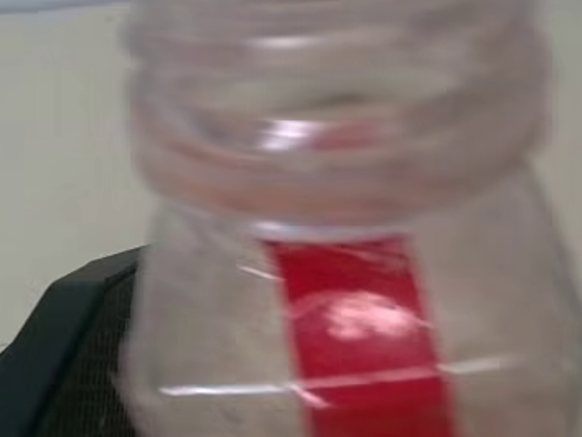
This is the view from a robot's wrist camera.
- i need the depth for the surface at (28, 404)
No need to be exact. Reply in plain English.
- The depth of the surface at (28, 404) is 63 millimeters.
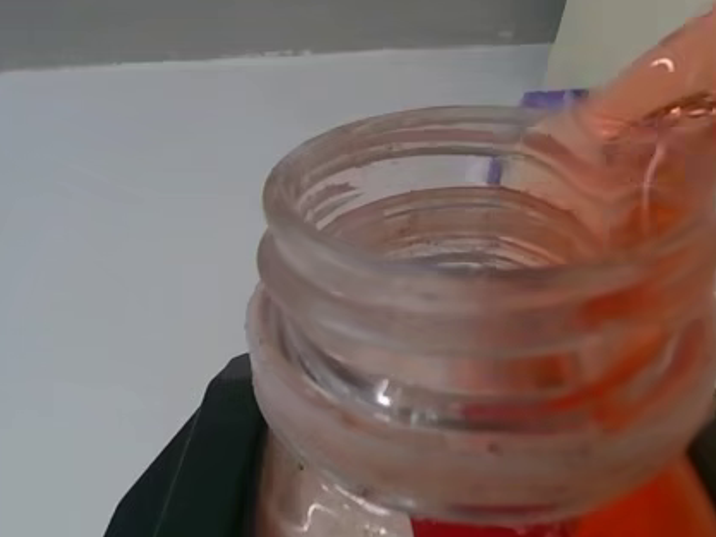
- i need the depth for the surface at (248, 506)
No need to be exact. Reply in plain English.
- The depth of the surface at (248, 506) is 66 millimeters.
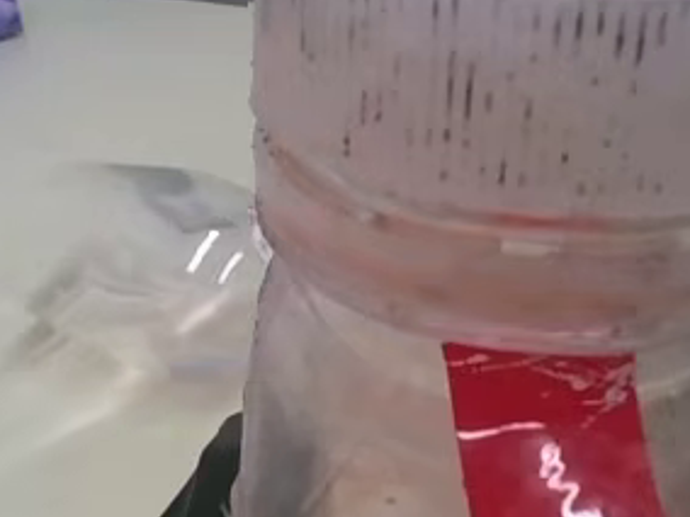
- i need the depth for the surface at (18, 469)
No need to be exact. Reply in plain English.
- The depth of the surface at (18, 469) is 286 millimeters.
